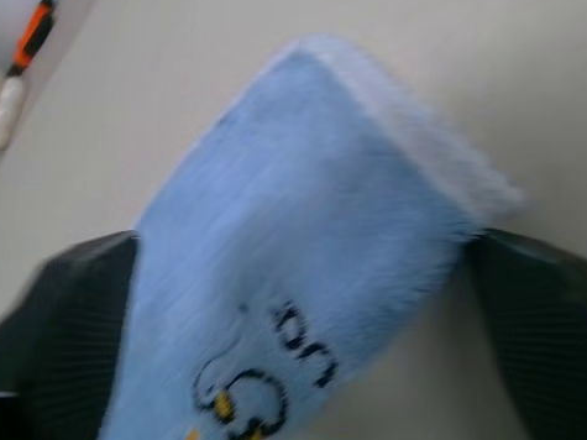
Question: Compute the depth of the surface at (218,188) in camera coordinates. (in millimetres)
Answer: 143

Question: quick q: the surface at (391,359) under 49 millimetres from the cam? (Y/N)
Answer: N

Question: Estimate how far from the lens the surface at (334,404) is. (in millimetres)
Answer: 105

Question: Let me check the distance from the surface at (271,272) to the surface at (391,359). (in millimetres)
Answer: 38

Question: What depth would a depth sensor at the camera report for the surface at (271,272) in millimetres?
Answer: 124

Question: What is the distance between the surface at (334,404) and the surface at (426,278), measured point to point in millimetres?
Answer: 34

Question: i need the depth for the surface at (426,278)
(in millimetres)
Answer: 95

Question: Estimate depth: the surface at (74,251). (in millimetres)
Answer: 81

